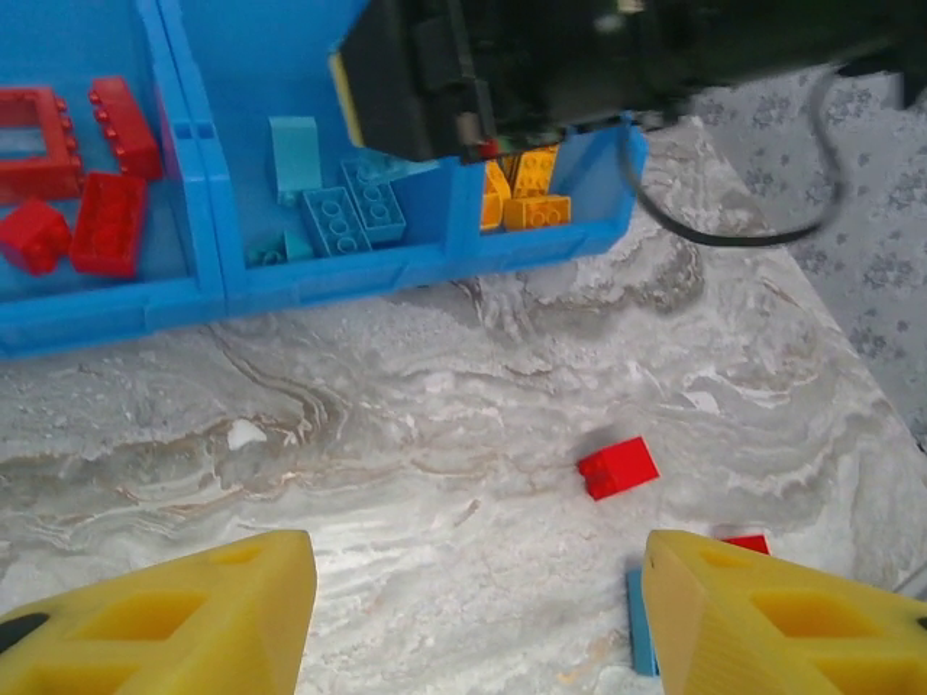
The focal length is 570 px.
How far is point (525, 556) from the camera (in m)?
0.372
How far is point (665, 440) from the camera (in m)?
0.451
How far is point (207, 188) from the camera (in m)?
0.285
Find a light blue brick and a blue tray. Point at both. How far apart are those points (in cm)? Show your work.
Light blue brick: pixel (336, 230), depth ~ 40.8 cm
Blue tray: pixel (60, 44), depth ~ 37.2 cm
Offset across the image ~ 21.1 cm
Depth offset = 40.8 - 37.2 = 3.6 cm
Total distance = sqrt(offset across the image**2 + depth offset**2) = sqrt(21.1**2 + 3.6**2) = 21.4 cm
